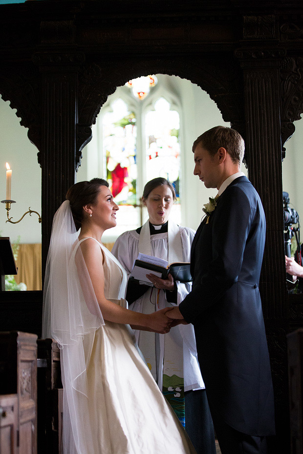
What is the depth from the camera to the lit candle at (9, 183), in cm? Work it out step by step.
Opposite edges: (8, 163), (8, 199)
Physical size across the line of sight ≈ 34.0 cm
Apparent size = 199 - 163 = 36 px
Focal length ≈ 480 px
Distance = focal length * physical size / apparent size = 480 * 34.0 / 36 = 453.3 cm
